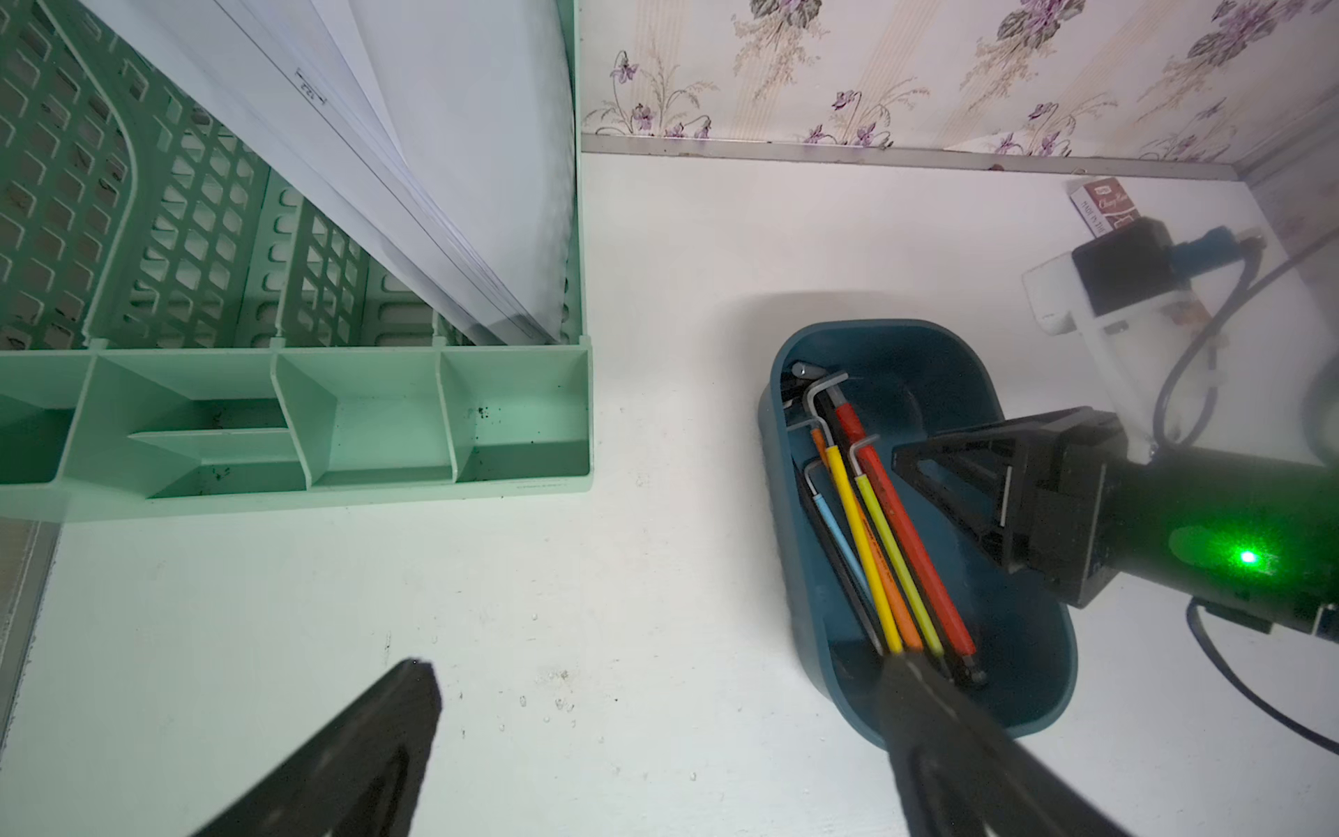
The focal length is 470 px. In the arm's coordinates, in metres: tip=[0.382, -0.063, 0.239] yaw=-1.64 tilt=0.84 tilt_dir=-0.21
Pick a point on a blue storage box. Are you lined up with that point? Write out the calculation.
Blue storage box: pixel (918, 388)
Going straight down, the gripper lands at: (609, 625)
Gap right in the image ≈ 0.245 m
Gap up in the image ≈ 0.164 m
Image right, in the arm's axes = (cos(yaw), sin(yaw)) = (cos(-1.64), sin(-1.64)) = (-0.069, -0.998)
Image up, in the arm's axes = (-sin(yaw), cos(yaw)) = (0.998, -0.069)
Move = gap right × image right + gap up × image up = 0.245 × (-0.069, -0.998) + 0.164 × (0.998, -0.069) = (0.147, -0.256) m
Target = tip + move = (0.382, -0.063) + (0.147, -0.256) = (0.529, -0.319) m
Distance to move = √(0.147² + (-0.256)²) = 0.295 m
Lined up (within 0.02 m)? 0.295 ≥ 0.02, so no
